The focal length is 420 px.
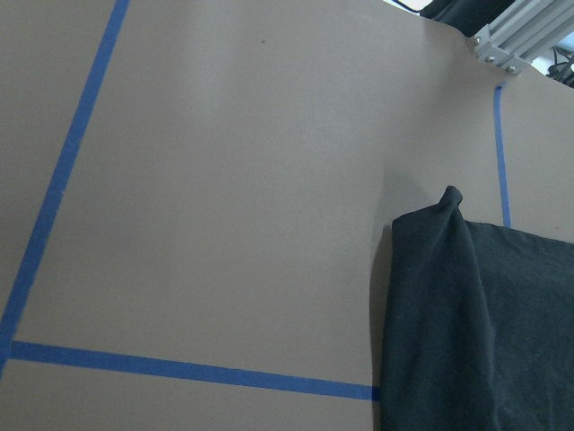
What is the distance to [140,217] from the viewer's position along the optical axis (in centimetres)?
29.1

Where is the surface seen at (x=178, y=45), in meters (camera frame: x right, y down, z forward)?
(-0.091, -0.143, 0.346)

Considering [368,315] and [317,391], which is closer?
[317,391]

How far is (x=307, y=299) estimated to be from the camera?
1.040 ft

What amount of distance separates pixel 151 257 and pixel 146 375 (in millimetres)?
76

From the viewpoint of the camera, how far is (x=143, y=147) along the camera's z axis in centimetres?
30.7

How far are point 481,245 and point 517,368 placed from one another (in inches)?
4.33

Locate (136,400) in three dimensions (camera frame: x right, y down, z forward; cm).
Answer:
(-9.2, 11.2, 25.5)

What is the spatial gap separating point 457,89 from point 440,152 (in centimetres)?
9.2

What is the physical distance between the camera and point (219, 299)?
293 millimetres

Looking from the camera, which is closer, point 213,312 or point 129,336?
point 129,336

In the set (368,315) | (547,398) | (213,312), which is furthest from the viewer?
(547,398)

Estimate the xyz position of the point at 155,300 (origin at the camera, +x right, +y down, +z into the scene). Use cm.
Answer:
(-8.8, 5.5, 27.7)

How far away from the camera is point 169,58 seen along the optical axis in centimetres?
33.9

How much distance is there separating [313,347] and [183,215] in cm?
13.5

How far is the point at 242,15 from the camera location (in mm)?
382

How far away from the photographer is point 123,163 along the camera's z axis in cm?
29.8

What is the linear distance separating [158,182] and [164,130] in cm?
4.3

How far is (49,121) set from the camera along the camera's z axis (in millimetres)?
289

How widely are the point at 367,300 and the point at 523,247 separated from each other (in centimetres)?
19.0

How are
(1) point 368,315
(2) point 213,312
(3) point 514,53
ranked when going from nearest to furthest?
(2) point 213,312
(1) point 368,315
(3) point 514,53

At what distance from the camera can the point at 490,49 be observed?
472 millimetres

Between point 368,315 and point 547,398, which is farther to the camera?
point 547,398
